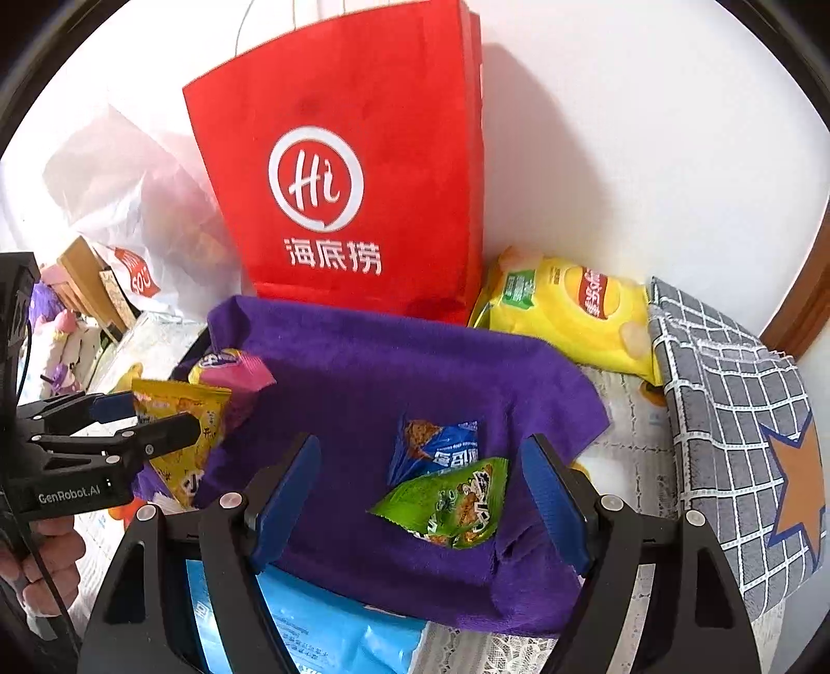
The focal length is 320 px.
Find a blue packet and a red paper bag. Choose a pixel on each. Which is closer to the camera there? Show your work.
Blue packet: at (425, 448), depth ~ 20.7 cm
Red paper bag: at (338, 139), depth ~ 16.6 cm
Comparison: 16.6 < 20.7
Closer to the camera: red paper bag
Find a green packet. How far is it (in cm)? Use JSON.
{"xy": [451, 508], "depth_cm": 15.3}
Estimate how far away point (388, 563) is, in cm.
16.8
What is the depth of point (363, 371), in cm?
27.0
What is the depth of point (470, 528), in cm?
15.6
